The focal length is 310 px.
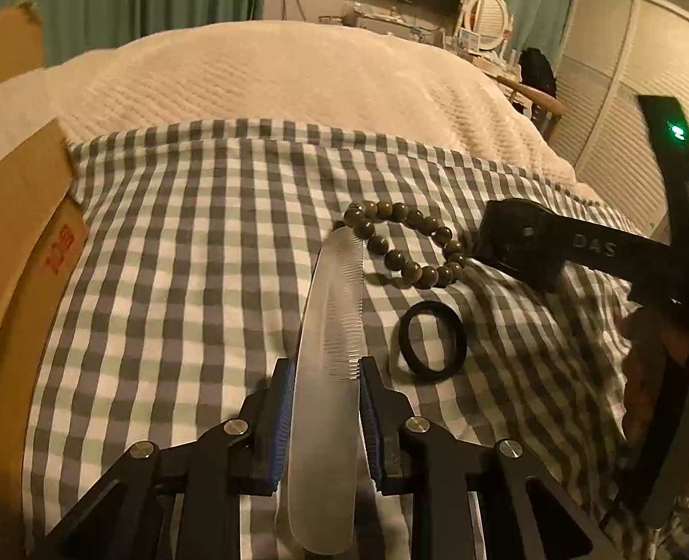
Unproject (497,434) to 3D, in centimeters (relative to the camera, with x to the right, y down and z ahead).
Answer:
(6.6, 6.5, 11.0)

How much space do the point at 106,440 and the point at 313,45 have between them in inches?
15.48

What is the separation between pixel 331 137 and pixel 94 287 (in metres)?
0.186

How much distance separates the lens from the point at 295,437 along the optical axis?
97 mm

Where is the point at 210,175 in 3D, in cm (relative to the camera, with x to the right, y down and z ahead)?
(-8.4, -6.7, 17.9)

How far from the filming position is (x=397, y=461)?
6.8cm

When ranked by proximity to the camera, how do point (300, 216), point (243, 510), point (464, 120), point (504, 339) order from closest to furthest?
point (243, 510) → point (504, 339) → point (300, 216) → point (464, 120)

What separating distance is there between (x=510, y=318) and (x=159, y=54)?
406 millimetres

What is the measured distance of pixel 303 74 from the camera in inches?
10.08

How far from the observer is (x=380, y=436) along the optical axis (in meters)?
0.075

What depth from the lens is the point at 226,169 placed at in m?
0.184

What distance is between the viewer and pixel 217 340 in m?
0.116

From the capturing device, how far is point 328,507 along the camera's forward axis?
81mm

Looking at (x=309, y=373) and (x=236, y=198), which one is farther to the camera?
(x=236, y=198)

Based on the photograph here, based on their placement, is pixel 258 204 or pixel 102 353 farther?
pixel 258 204

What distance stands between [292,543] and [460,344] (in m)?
0.111

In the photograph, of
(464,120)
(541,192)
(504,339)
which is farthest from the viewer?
(464,120)

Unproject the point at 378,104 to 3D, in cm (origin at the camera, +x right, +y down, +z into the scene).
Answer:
(3.5, -16.7, 26.5)

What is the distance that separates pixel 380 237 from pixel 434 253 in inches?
1.46

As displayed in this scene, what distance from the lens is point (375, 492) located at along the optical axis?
9.1 centimetres

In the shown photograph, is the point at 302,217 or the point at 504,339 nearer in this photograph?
the point at 504,339

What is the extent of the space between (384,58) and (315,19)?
64.70 inches

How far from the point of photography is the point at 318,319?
13.1cm
